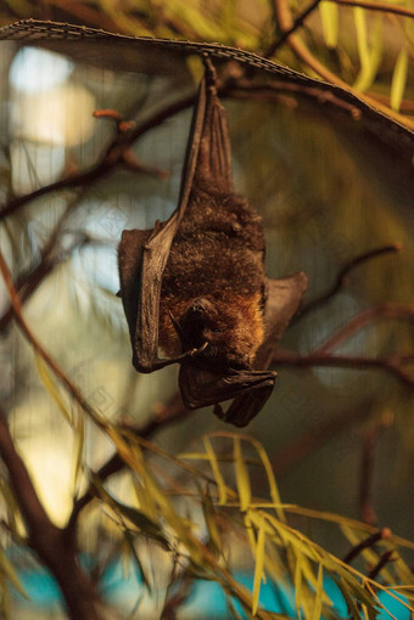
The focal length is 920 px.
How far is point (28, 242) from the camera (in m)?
0.846
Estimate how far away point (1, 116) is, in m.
0.848
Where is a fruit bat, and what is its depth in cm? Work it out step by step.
Location: (206, 280)
Endpoints: (206, 57), (217, 415)
Size in the image = sqrt((217 - 206)^2 + (415 - 57)^2) = 358 px
Real size ≈ 28.0 cm
Distance = focal length * real size / size in the image = 920 * 28.0 / 358 = 72.0 cm
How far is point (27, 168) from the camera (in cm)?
84.1
